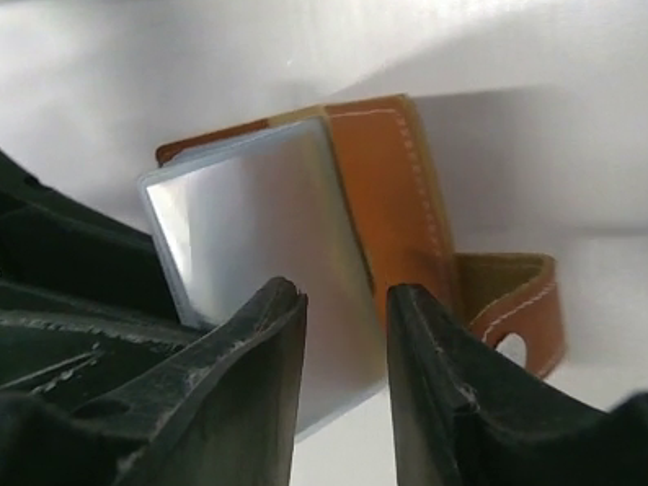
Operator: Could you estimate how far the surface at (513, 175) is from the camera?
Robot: 7.3 inches.
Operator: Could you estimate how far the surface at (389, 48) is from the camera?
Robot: 7.6 inches.
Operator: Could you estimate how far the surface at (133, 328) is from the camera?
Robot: 6.9 inches.
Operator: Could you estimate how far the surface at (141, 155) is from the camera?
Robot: 10.8 inches.
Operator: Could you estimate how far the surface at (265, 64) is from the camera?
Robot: 8.8 inches.
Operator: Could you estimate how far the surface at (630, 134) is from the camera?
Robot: 6.4 inches.
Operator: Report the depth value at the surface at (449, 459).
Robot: 2.5 inches.
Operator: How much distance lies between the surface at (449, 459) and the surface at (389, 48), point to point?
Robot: 6.0 inches.
